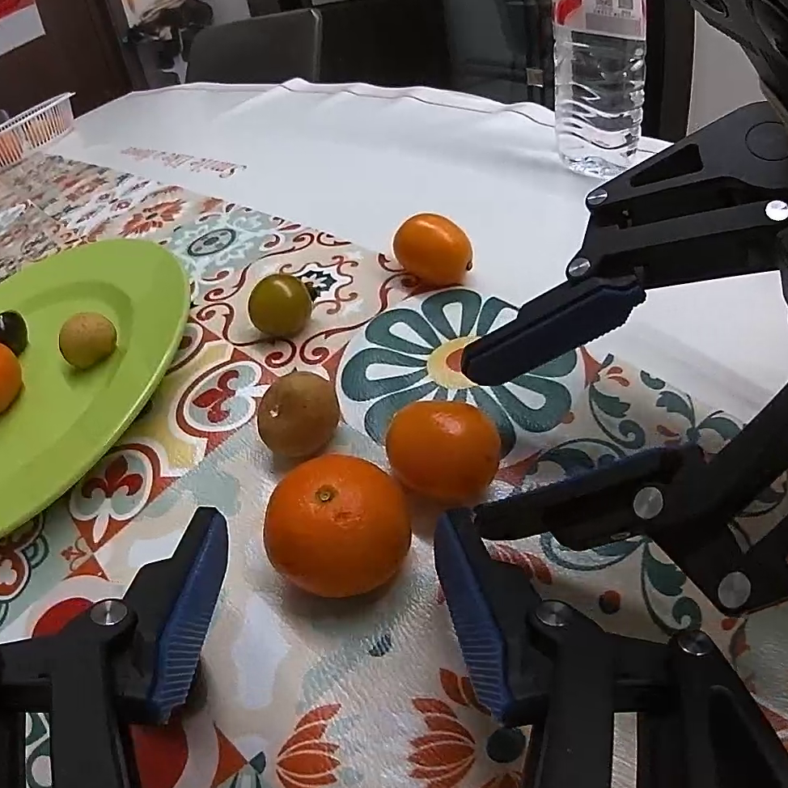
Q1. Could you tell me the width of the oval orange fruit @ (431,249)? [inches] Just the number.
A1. 1.4

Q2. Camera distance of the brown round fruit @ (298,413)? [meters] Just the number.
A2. 0.158

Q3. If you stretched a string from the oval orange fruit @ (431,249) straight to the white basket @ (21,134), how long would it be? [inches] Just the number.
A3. 36.0

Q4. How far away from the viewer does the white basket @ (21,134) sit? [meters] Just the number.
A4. 0.719

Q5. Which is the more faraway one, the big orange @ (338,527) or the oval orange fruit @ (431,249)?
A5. oval orange fruit

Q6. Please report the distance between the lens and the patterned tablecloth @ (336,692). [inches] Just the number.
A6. 4.6

